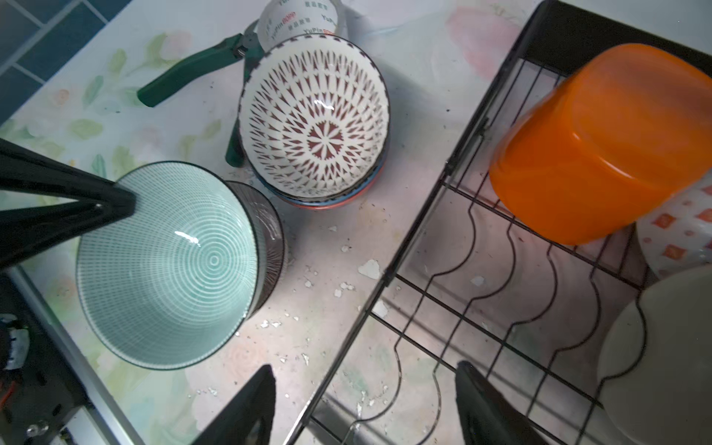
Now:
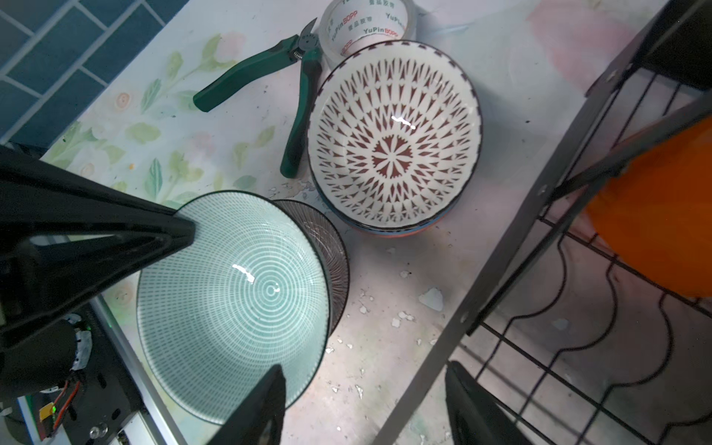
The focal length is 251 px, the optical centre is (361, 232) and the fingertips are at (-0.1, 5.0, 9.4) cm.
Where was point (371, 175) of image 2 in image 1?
[307, 158]
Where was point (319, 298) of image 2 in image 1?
[255, 261]
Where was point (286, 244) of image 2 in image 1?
[226, 216]
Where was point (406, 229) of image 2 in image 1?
[332, 199]
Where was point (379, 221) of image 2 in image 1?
[309, 194]
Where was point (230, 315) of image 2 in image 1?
[174, 284]
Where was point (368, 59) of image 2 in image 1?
[292, 50]
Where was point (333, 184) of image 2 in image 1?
[268, 164]
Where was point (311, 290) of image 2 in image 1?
[250, 255]
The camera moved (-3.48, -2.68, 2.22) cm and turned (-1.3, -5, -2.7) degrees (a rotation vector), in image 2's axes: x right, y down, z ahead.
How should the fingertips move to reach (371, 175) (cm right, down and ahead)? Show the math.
Match in image 1: (307, 158)
Lens distortion: small
With the camera's turn undone = (307, 158) rotated by (1.3, 5, 2.7) degrees = (333, 151)
Parallax in x = 333 - 371 = -38 px
Pixels from centre = 333 - 361 = -28 px
Depth = (focal length * move right - pixels from centre * move ahead) / parallax = (251 * (-3.48) - (-28) * 2.22) / (-38) = (-873.48 - (-62.16)) / (-38) = -811.32 / (-38) = 21.4 cm
Right of the camera: about 0.8 cm
Down from the camera: about -4.5 cm
Offset = (right, down, depth) - fingertips = (0.8, -4.5, 21.4) - (-0.1, 5.0, 9.4) = (0.9, -9.5, 12.0) cm
Between the fingers? no
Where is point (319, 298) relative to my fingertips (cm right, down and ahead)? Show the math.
Match in image 1: (255, 261)
Lens distortion: small
With the camera's turn undone = (255, 261) rotated by (1.3, 5, 2.7) degrees = (279, 250)
Parallax in y = 250 - 298 = -48 px
Pixels from centre = 250 - 232 = 18 px
Depth = (focal length * move down - pixels from centre * move ahead) / parallax = (251 * (-2.68) - 18 * 2.22) / (-48) = (-672.68 - 39.96) / (-48) = -712.64 / (-48) = 14.8 cm
Right of the camera: about -2.5 cm
Down from the camera: about 3.6 cm
Offset = (right, down, depth) - fingertips = (-2.5, 3.6, 14.8) - (-0.1, 5.0, 9.4) = (-2.4, -1.4, 5.4) cm
Between the fingers? no
